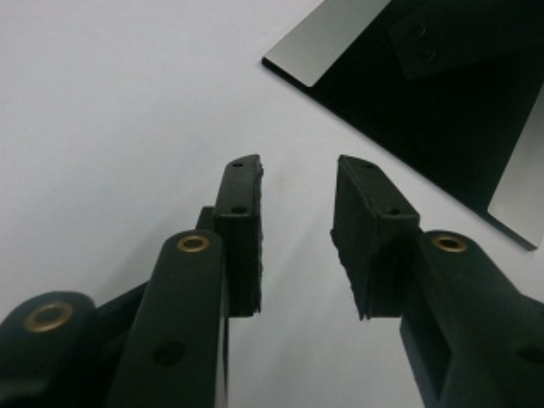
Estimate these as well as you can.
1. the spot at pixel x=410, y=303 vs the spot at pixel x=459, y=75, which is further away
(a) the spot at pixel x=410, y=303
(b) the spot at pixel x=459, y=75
(b)
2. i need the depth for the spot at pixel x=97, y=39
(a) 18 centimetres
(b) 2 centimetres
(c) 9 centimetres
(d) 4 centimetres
(a)
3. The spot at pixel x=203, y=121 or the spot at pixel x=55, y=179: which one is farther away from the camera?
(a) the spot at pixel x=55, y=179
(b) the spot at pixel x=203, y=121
(b)
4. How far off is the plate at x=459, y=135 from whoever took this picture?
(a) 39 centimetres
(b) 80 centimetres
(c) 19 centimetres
(c)
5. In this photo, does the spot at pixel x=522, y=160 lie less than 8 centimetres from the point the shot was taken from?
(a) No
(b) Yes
(a)
